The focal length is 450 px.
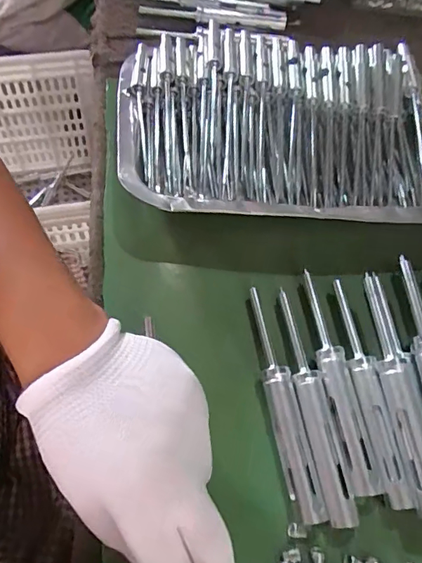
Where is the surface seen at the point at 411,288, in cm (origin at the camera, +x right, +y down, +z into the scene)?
(13.2, 0.5, 32.1)

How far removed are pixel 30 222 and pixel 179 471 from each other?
0.564 ft

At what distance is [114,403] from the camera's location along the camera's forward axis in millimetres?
208

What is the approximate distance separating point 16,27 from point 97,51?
84.7cm

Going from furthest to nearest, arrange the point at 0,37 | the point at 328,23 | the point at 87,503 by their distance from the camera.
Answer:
1. the point at 0,37
2. the point at 328,23
3. the point at 87,503

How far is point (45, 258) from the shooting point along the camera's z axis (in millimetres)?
258

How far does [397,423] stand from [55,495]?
0.316 m

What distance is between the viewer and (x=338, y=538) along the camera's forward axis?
26.7cm

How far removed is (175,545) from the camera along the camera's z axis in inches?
7.99

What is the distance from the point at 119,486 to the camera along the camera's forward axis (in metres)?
0.202

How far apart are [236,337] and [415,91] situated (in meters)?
0.242

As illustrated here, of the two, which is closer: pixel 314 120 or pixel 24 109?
pixel 314 120

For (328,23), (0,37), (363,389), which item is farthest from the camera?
(0,37)

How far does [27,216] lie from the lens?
0.910 ft

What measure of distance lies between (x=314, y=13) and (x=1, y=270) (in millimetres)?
422

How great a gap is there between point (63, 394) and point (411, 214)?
26.2 centimetres

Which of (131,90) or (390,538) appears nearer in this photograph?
(390,538)

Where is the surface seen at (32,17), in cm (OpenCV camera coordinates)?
(-43.2, -63.4, 106.8)

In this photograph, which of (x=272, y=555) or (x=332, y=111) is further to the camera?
(x=332, y=111)

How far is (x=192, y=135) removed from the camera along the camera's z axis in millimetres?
369

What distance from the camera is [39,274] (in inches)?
9.84

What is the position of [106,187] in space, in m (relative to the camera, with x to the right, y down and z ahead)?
(-0.084, -0.075, 0.357)

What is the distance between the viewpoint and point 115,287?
324mm
